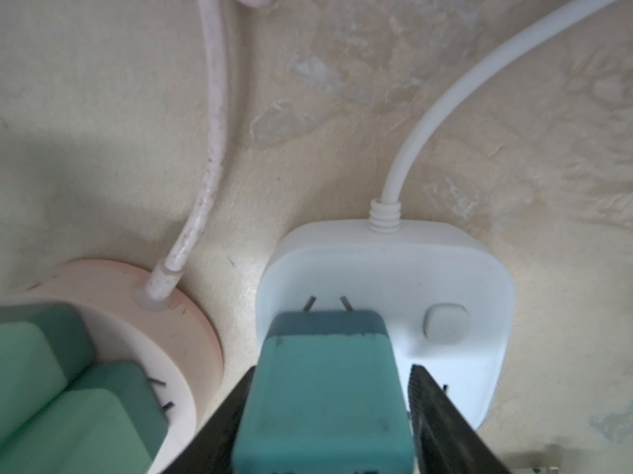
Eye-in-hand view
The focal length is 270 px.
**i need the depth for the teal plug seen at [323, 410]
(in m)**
0.063 m

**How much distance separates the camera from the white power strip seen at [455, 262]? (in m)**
0.089 m

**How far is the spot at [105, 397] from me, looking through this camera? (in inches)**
3.9 in

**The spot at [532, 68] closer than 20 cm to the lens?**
Yep

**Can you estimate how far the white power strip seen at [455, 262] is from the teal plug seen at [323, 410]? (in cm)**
6.1 cm

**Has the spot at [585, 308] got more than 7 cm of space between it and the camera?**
Yep

